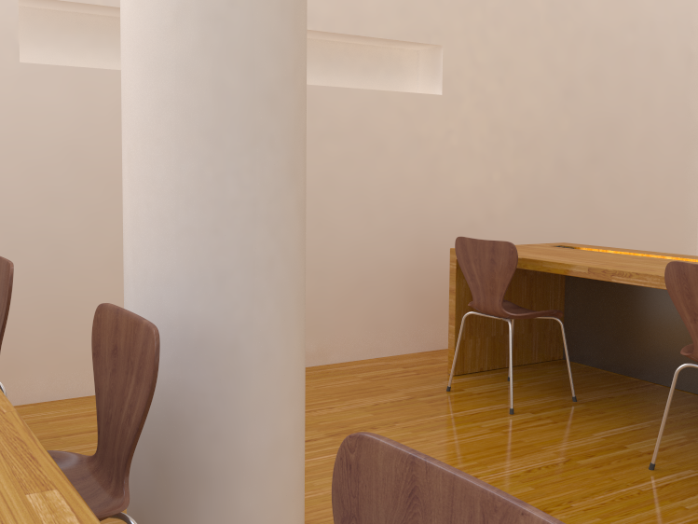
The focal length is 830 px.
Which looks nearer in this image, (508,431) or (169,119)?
(169,119)

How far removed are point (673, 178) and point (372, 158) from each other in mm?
2393

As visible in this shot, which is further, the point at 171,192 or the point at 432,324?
the point at 432,324

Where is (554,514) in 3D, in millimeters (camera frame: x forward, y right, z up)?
(2347, 581, -713)

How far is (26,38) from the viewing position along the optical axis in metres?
3.50

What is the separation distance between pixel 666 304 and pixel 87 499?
296 cm

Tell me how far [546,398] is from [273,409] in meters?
1.98

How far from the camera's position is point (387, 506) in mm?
806

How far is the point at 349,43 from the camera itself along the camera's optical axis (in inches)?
170

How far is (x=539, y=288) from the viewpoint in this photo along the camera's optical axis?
418cm

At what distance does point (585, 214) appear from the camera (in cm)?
504

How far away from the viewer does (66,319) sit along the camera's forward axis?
3483mm

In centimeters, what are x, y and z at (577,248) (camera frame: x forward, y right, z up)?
(404, 112, 7)

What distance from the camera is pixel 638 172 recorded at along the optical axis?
5259 millimetres

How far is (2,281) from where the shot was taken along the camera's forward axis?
248 centimetres

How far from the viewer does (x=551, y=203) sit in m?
4.88

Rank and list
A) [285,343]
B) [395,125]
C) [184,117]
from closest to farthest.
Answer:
[184,117] < [285,343] < [395,125]

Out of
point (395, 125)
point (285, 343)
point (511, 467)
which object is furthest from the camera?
point (395, 125)

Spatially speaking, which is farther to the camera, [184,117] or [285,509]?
[285,509]

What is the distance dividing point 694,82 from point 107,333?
4934 mm

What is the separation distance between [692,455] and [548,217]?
2.24 metres

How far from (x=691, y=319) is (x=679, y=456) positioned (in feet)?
1.84

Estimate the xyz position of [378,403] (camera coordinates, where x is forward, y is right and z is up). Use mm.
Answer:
(3473, 125, -590)
